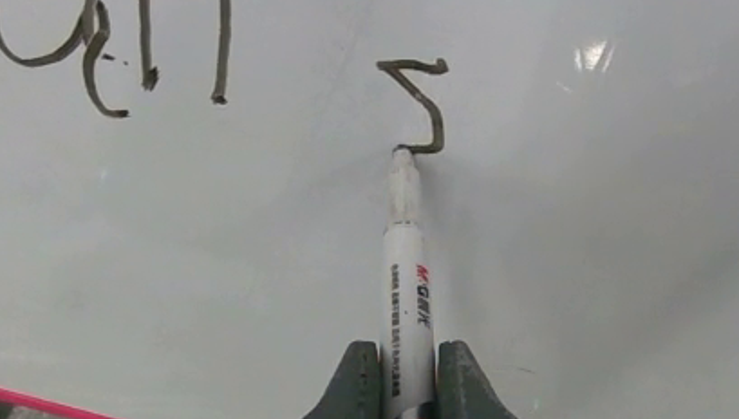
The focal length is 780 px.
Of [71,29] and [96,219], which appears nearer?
[71,29]

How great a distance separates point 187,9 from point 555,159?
89 millimetres

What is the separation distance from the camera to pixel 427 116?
0.594ft

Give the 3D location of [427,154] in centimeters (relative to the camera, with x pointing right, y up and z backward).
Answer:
(1.4, 1.3, -18.7)

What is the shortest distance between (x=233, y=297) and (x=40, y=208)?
57mm

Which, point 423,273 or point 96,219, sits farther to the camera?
point 96,219

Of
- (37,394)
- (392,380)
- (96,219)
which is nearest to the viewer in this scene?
(392,380)

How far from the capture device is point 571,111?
17.5 centimetres

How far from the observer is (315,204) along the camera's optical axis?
20.2 centimetres

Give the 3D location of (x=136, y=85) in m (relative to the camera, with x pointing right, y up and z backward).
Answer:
(-0.054, 0.029, -0.188)

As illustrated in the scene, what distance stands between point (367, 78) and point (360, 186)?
0.030 m

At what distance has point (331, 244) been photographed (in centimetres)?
21.0

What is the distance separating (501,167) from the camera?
18.7 centimetres

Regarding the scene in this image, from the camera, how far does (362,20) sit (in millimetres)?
170

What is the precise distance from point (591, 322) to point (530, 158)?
5.8 cm

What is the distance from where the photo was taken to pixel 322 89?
0.595 ft

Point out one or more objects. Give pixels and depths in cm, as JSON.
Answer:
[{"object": "marker", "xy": [405, 286], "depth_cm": 13.7}]

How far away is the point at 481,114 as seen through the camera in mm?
179
